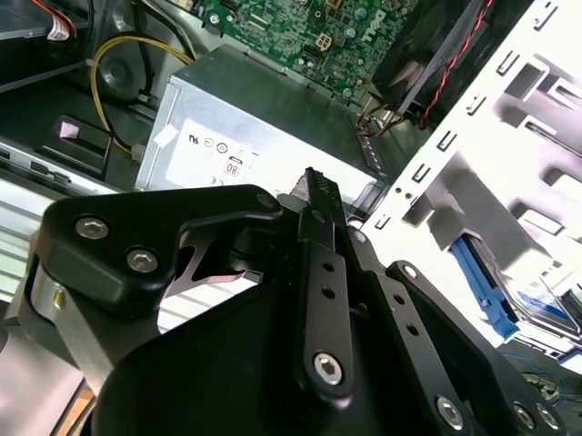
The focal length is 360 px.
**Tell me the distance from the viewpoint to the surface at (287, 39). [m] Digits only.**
0.306

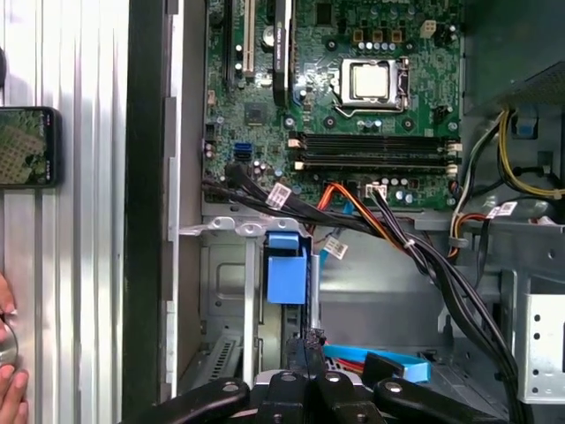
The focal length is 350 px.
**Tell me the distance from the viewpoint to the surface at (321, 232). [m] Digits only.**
0.296

